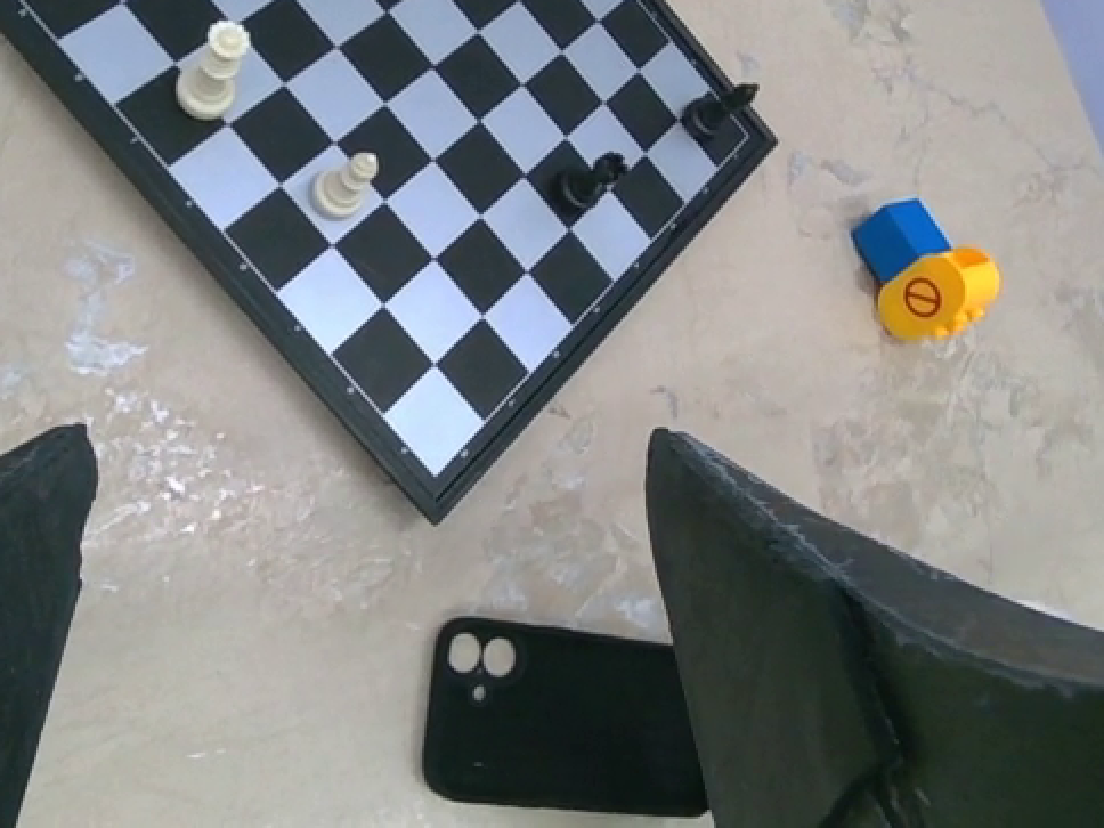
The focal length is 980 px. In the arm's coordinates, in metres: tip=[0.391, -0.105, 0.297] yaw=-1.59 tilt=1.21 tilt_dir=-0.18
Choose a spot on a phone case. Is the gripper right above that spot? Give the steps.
Phone case: at (557, 731)
Going straight down, the gripper lands at: (128, 563)
Error right in the picture ≈ 0.194 m
Error up in the picture ≈ -0.068 m
Picture right, in the arm's axes = (cos(yaw), sin(yaw)) = (cos(-1.59), sin(-1.59)) = (-0.019, -1.000)
Picture up, in the arm's axes = (-sin(yaw), cos(yaw)) = (1.000, -0.019)
Move = error right × picture right + error up × picture up = 0.194 × (-0.019, -1.000) + (-0.068) × (1.000, -0.019) = (-0.072, -0.193) m
Goal = tip + move = (0.391, -0.105) + (-0.072, -0.193) = (0.319, -0.298) m
Distance to move = √((-0.072)² + (-0.193)²) = 0.206 m
Lined up (within 0.02 m)? 0.206 ≥ 0.02, so no
